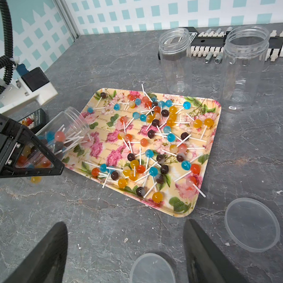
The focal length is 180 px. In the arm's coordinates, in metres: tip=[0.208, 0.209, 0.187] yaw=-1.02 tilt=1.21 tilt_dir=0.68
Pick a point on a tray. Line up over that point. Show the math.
Tray: at (182, 205)
Going straight down, the gripper lands at: (170, 275)
Offset right in the picture ≈ 0.030 m
Offset up in the picture ≈ 0.075 m
Picture right, in the arm's axes = (cos(yaw), sin(yaw)) = (cos(-1.02), sin(-1.02)) = (0.523, -0.852)
Picture up, in the arm's axes = (-sin(yaw), cos(yaw)) = (0.852, 0.523)
Move = offset right × picture right + offset up × picture up = 0.030 × (0.523, -0.852) + 0.075 × (0.852, 0.523) = (0.080, 0.014) m
Target = tip + move = (0.208, 0.209) + (0.080, 0.014) = (0.288, 0.223) m
Distance to move = √(0.080² + 0.014²) = 0.081 m
Lined up already (within 0.02 m)? 0.081 ≥ 0.02, so no
